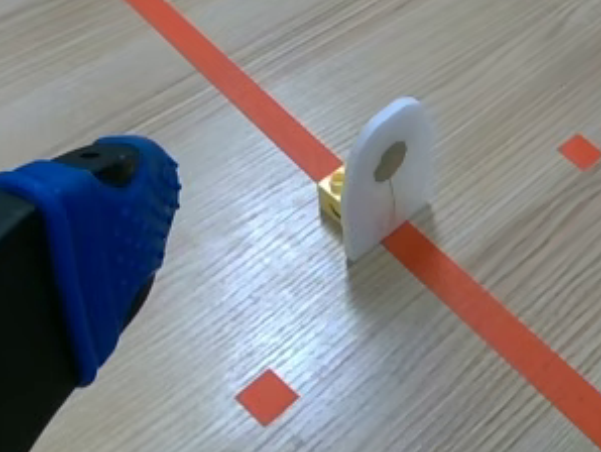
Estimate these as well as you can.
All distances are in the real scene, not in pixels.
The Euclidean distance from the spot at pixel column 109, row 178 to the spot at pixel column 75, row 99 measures 38.6 cm.
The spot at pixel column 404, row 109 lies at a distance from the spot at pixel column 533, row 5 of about 21.9 cm.
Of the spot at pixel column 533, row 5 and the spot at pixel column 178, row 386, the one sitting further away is the spot at pixel column 533, row 5.
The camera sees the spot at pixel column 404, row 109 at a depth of 34.1 cm.
